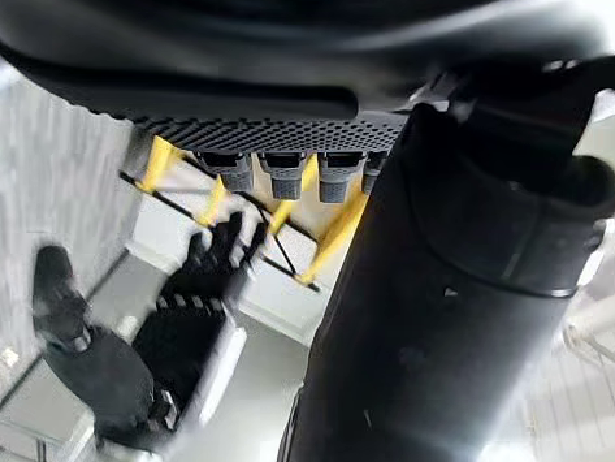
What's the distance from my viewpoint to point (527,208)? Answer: Around 5.9 centimetres
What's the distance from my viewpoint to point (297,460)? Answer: Around 10.5 centimetres
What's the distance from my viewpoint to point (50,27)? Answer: Around 5.4 centimetres
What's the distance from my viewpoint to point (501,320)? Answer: Around 6.9 centimetres
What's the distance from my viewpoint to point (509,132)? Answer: Around 5.8 centimetres
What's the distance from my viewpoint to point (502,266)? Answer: Around 6.5 centimetres
